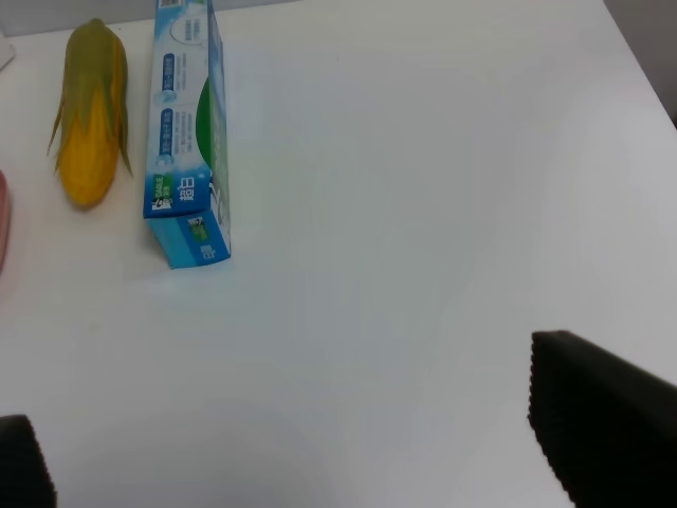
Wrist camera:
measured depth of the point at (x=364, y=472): 31.6 centimeters
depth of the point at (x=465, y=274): 38.9 centimeters
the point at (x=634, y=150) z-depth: 45.0 centimeters
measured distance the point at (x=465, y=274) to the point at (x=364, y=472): 13.5 centimeters
